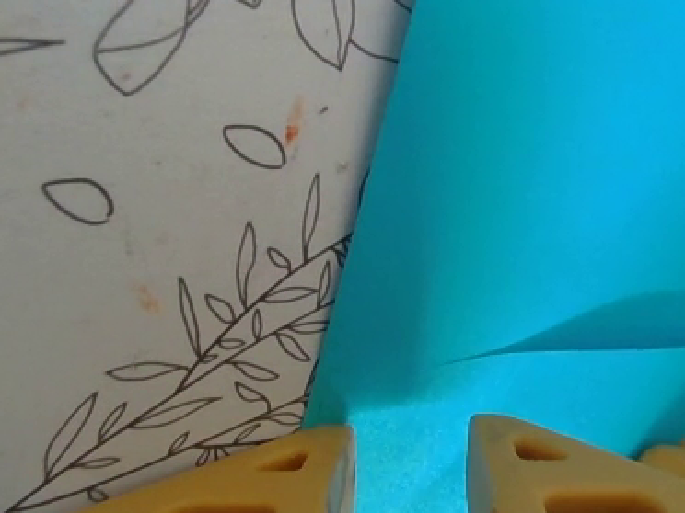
the thin turquoise-blue paper sheet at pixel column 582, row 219 sideways distance from gripper	24 millimetres right
camera-to-thin turquoise-blue paper sheet distance	101 millimetres
Up/down to aim the gripper at the thin turquoise-blue paper sheet (camera frame)	up
